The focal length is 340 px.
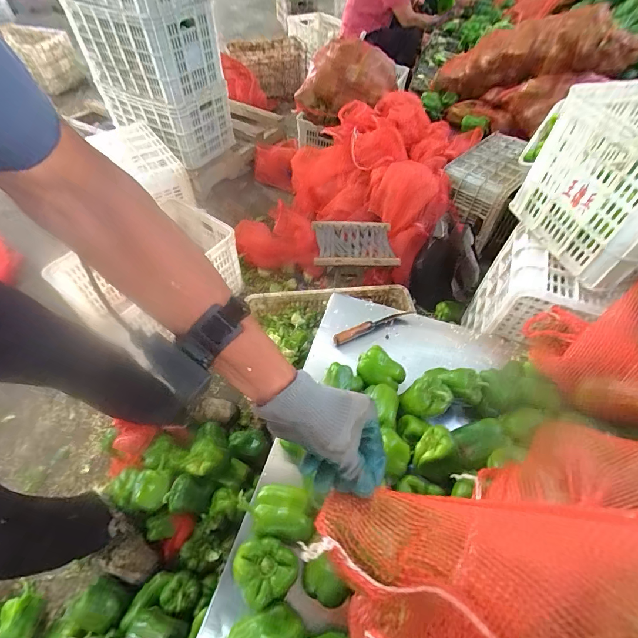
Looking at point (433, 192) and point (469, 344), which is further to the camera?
point (433, 192)

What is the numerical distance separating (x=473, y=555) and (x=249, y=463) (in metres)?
0.719

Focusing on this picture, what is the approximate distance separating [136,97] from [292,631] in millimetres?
1786

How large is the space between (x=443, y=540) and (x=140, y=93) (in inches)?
69.20

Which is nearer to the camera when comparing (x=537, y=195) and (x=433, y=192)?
(x=537, y=195)

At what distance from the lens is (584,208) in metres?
0.749

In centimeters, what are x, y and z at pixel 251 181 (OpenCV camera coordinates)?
(-34.0, -69.3, 173.9)

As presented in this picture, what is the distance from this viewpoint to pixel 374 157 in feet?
4.169

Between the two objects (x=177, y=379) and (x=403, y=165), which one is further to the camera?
(x=403, y=165)

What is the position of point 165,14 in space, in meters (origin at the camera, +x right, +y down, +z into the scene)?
(-0.531, -1.057, 1.193)

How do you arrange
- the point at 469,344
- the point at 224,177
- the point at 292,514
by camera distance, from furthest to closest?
the point at 224,177 > the point at 469,344 > the point at 292,514

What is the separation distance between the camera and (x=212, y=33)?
1.328 metres

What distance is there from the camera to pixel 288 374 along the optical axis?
33.3 centimetres

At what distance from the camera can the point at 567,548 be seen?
29.2 cm

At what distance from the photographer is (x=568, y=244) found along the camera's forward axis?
789 mm

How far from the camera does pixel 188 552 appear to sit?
794 mm

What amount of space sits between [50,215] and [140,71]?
1.420 meters

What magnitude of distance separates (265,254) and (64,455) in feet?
3.025

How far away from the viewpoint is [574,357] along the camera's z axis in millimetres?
683

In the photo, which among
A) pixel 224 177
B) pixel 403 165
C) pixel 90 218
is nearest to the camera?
pixel 90 218

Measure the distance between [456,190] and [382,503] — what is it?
1.289 meters

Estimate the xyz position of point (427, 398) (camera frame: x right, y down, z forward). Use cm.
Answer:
(20.3, 14.8, 64.3)

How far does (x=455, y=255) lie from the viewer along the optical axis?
47.09 inches
